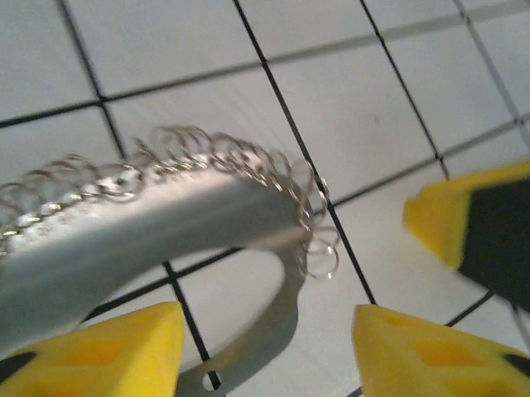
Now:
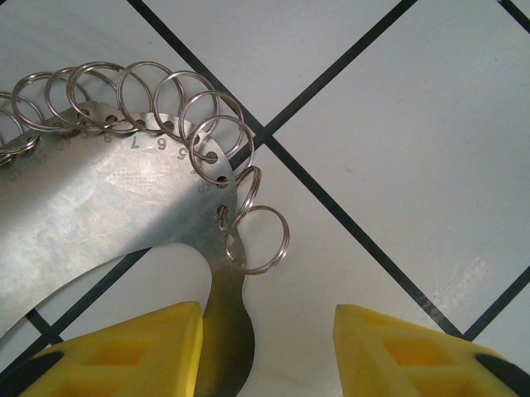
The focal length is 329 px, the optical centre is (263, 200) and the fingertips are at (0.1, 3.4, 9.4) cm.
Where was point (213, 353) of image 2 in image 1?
[256, 337]
